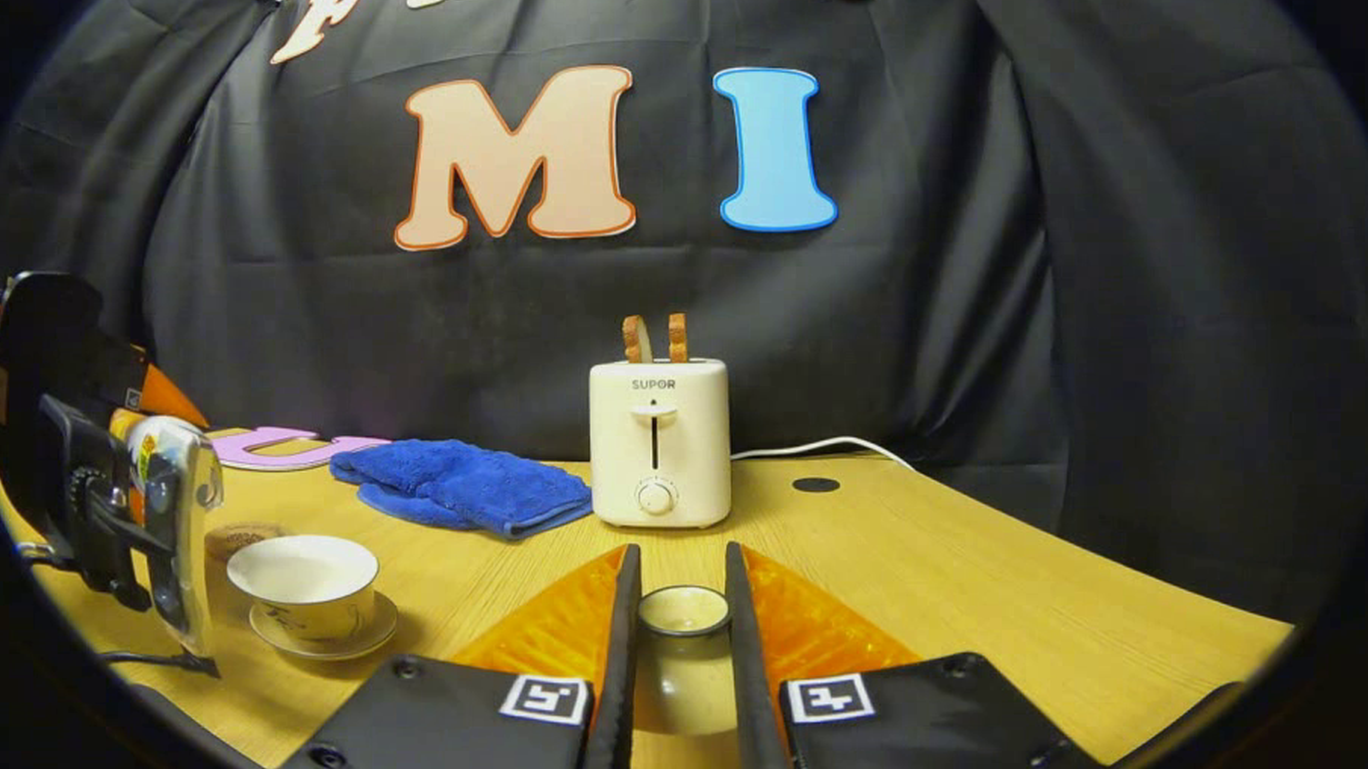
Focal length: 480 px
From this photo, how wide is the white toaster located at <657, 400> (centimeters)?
About 13.2 cm.

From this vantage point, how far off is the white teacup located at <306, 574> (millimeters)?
About 181 mm.

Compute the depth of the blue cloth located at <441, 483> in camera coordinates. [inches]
About 18.6 in.

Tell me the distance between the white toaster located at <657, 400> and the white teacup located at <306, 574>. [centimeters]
About 32.2 cm.

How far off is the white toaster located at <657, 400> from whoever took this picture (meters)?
About 0.426 m.

